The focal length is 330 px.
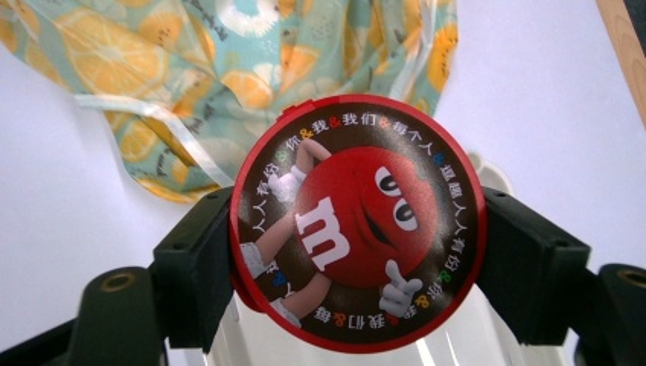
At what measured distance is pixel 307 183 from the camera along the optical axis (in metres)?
0.082

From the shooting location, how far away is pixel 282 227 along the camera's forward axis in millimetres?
82

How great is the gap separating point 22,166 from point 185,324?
0.681 feet

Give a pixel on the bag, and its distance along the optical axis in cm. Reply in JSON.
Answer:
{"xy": [229, 69], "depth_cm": 22.5}

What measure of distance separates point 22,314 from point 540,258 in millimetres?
258

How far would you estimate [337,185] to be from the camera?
0.269ft

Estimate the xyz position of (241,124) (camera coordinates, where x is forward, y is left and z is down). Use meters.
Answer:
(0.165, 0.040, -0.029)

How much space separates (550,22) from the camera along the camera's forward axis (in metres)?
0.286

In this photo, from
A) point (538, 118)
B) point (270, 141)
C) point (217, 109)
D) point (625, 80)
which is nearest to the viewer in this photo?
point (270, 141)

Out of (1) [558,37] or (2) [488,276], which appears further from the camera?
(1) [558,37]

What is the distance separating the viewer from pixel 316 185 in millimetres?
82

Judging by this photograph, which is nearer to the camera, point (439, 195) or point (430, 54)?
point (439, 195)

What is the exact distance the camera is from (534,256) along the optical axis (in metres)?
0.069

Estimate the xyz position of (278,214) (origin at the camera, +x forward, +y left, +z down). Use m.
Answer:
(0.082, 0.011, 0.008)

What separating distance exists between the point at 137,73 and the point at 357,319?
16.2 cm

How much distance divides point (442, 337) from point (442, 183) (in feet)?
0.632

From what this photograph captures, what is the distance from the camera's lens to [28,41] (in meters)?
0.200

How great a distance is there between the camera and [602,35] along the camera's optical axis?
0.971ft
